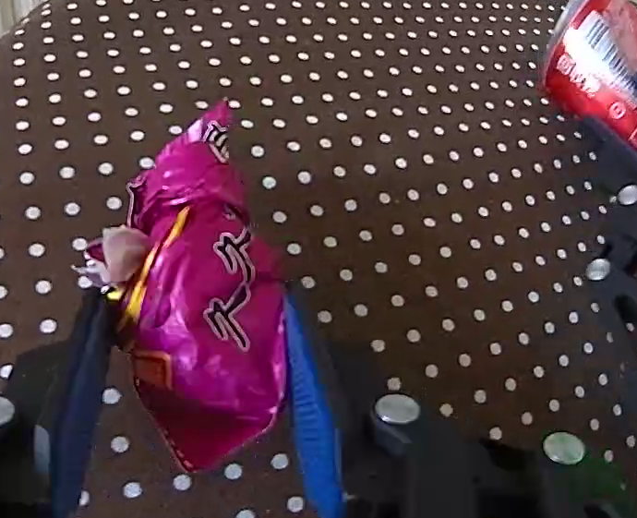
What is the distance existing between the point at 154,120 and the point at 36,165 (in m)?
0.042

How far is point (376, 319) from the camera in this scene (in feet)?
0.528

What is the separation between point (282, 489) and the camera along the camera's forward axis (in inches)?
5.07

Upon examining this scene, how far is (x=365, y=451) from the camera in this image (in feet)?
0.267

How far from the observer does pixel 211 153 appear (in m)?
0.128

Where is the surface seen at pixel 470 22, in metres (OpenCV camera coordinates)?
(0.080, -0.112, 0.259)

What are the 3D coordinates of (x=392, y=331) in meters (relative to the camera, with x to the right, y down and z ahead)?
(0.021, 0.021, 0.160)

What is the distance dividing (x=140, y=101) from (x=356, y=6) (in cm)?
11.8

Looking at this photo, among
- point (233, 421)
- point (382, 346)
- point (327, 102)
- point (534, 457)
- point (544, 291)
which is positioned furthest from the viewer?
point (327, 102)

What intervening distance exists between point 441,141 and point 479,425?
10.4cm

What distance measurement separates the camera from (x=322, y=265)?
0.165 m

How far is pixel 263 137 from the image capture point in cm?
18.6

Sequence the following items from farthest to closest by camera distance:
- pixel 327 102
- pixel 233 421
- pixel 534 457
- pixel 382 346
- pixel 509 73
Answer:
pixel 509 73 > pixel 327 102 > pixel 382 346 > pixel 233 421 > pixel 534 457

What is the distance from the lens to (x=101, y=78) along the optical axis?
184 millimetres

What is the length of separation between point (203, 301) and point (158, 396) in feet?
0.073

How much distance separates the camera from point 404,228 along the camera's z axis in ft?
0.591

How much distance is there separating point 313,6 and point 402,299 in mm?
143

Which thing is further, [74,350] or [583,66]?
[583,66]

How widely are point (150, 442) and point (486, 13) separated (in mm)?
255

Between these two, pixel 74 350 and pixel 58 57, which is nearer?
pixel 74 350

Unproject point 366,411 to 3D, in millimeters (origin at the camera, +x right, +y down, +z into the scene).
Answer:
(8, 24, 89)

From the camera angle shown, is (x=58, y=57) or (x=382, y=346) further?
(x=58, y=57)

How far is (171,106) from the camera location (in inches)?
7.21
